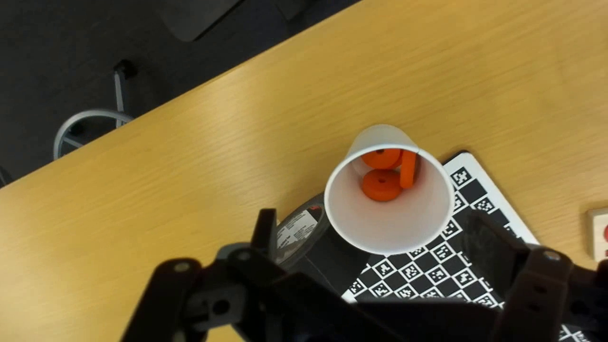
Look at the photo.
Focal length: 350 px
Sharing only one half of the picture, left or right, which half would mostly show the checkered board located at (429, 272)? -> Right.
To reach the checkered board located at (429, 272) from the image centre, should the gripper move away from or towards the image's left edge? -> Away from.
